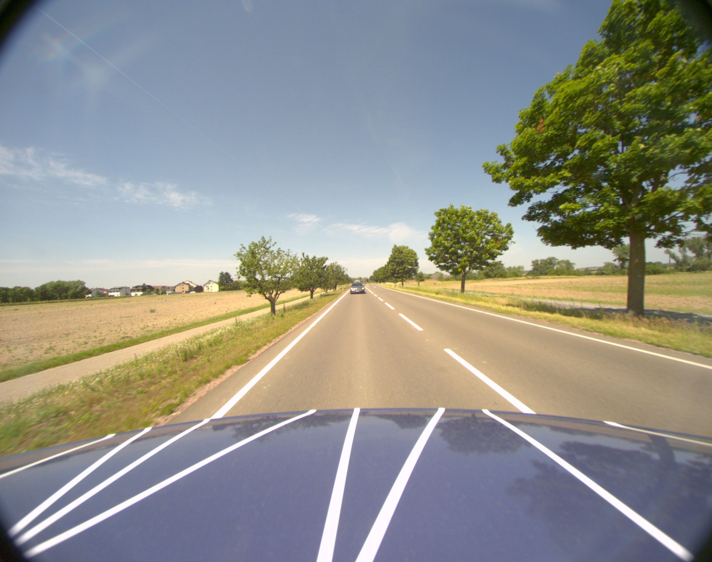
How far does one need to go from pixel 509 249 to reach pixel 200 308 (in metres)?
38.1

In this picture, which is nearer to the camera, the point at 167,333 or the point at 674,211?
the point at 674,211

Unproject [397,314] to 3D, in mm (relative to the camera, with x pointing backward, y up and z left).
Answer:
(-12056, -1481, -1923)

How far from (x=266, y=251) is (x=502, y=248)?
1990 centimetres

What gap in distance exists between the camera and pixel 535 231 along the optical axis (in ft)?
35.8

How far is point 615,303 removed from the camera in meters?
17.1

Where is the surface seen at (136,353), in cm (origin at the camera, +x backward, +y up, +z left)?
(-1124, -314, 995)

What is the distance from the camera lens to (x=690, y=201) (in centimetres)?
619

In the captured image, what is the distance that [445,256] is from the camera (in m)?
22.9

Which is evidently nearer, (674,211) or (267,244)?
(674,211)

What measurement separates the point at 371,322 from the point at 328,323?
1.72 m

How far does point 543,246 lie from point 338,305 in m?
12.1

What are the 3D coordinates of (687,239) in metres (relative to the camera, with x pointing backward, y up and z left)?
(-7.58, 1.32, -10.01)

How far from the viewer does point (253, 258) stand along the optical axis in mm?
15056

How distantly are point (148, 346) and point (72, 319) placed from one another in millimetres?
25705

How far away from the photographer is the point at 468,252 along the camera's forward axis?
2105cm

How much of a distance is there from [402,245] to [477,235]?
34.7 m

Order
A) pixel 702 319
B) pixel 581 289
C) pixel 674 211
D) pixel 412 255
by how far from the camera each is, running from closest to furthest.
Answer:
pixel 674 211, pixel 702 319, pixel 581 289, pixel 412 255

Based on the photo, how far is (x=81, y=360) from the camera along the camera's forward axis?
33.4ft

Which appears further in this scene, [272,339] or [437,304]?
[437,304]

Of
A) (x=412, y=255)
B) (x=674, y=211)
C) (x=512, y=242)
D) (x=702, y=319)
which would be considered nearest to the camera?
(x=674, y=211)

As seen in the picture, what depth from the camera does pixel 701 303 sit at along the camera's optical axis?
16.1 meters

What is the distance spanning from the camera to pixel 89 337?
15778 mm
